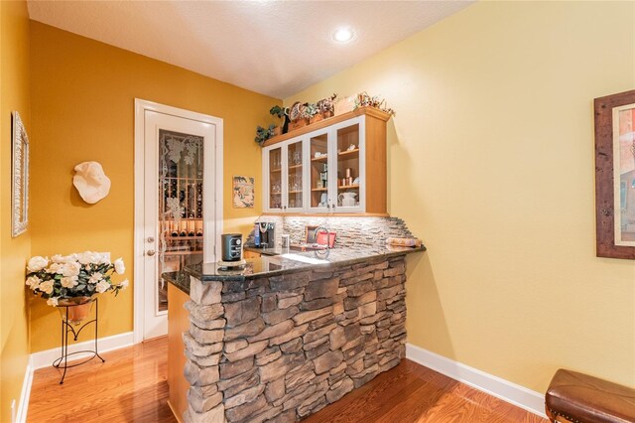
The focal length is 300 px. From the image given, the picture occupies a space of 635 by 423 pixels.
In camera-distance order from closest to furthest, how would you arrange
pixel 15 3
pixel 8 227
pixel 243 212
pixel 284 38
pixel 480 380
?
pixel 8 227, pixel 15 3, pixel 480 380, pixel 284 38, pixel 243 212

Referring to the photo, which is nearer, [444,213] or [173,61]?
[444,213]

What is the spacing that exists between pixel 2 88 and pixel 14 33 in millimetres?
707

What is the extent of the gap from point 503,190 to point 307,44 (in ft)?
7.24

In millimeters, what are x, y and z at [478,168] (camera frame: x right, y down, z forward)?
(1277, -342, 2352)

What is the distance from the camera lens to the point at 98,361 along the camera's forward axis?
270cm

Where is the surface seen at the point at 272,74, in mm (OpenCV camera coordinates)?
(-539, -1628, 3543)

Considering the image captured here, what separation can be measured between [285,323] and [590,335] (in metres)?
1.90

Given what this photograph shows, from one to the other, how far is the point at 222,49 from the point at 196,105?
818 mm

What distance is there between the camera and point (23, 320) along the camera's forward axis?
2180 millimetres

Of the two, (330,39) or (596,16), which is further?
(330,39)

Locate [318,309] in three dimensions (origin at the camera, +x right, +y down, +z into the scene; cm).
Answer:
(1, 67, 204)

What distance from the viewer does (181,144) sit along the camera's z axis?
3420 millimetres

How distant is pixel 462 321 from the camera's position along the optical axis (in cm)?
244

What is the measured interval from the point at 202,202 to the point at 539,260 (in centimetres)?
331

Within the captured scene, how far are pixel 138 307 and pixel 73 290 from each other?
2.48ft

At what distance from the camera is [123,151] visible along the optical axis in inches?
119

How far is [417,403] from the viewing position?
6.98ft

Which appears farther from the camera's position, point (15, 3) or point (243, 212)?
point (243, 212)

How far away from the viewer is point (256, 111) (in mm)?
4078

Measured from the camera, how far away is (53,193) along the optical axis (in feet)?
8.68

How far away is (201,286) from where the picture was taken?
1.54m

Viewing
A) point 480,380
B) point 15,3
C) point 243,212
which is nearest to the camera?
point 15,3
